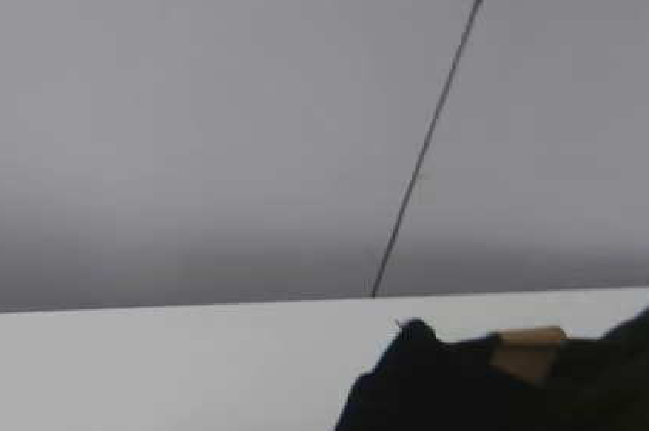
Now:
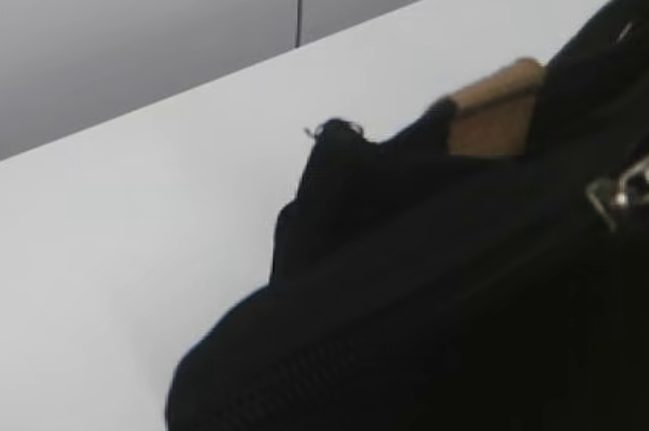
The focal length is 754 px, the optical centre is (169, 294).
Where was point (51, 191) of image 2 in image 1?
[140, 330]
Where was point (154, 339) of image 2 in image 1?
out of view
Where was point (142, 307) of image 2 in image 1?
out of view
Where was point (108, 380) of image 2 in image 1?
out of view
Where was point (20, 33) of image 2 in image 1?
[148, 210]
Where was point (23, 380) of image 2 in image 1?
out of view
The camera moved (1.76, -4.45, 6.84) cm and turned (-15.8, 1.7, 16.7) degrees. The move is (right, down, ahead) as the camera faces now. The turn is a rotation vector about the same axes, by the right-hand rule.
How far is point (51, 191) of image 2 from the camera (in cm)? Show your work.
In image 1: (140, 330)
Lens distortion: small
Corrected for the turn = (140, 330) rotated by (15.8, -1.7, -16.7) degrees = (98, 132)
Disparity in y = 132 - 191 = -59 px
Pixels from centre = 132 - 294 = -162 px
Depth = (focal length * move down - pixels from centre * move ahead) / disparity = (754 * (-4.45) - (-162) * 6.84) / (-59) = (-3355.3 - (-1108.08)) / (-59) = -2247.22 / (-59) = 38.1 cm
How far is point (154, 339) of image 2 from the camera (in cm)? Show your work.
In image 1: out of view, so can't triangulate
Depth by eye: about 31.8 cm
